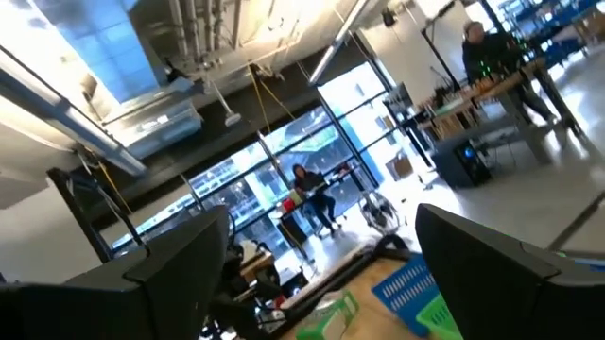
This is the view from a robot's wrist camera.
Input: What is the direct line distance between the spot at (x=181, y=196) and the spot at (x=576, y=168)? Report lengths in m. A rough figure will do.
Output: About 4.22 meters.
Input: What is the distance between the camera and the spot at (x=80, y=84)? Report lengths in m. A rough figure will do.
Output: About 2.87 meters.
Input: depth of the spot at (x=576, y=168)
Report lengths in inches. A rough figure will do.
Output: About 94 inches.
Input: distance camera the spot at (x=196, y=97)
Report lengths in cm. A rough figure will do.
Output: About 417 centimeters.
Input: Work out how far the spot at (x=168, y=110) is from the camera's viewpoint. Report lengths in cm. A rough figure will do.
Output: About 387 centimeters.
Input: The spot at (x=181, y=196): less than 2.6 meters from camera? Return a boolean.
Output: False
